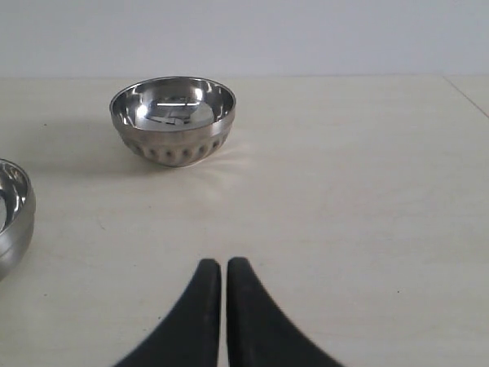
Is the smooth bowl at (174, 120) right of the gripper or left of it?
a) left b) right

a

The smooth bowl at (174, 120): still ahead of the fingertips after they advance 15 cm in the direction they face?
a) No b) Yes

b

